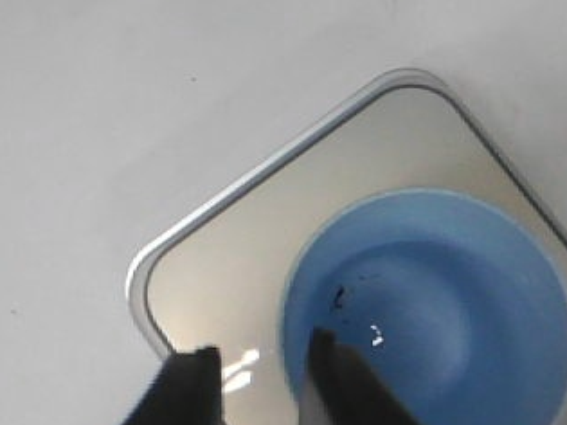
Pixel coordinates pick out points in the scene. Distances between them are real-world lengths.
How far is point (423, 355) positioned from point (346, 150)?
0.248 feet

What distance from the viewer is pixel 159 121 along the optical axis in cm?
35.4

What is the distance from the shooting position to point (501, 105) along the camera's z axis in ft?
1.151

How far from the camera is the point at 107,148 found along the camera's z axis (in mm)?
353

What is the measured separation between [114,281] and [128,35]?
0.331 ft

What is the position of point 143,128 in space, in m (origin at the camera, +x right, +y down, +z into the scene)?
(-0.057, -0.034, 0.354)

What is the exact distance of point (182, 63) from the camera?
357 mm

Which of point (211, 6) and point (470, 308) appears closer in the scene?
point (470, 308)

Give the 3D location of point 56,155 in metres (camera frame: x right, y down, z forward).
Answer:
(-0.092, -0.023, 0.354)

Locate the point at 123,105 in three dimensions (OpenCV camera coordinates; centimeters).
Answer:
(-6.5, -4.3, 35.6)

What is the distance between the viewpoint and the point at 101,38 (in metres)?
0.360

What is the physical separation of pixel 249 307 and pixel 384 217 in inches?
3.50

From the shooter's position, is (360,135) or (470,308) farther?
(360,135)

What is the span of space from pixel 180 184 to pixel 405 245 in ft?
0.343

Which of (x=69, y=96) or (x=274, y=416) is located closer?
(x=274, y=416)

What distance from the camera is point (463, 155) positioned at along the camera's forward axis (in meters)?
0.313

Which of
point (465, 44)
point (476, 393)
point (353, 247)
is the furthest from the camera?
point (465, 44)

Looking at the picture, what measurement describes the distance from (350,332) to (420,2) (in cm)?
14.2

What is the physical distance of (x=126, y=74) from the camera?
1.172 ft

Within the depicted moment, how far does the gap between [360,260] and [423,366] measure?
1.63 inches

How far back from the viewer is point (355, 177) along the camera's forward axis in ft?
1.020

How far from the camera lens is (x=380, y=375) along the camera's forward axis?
300mm

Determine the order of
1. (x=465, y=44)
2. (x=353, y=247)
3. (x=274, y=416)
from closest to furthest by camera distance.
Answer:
(x=353, y=247), (x=274, y=416), (x=465, y=44)
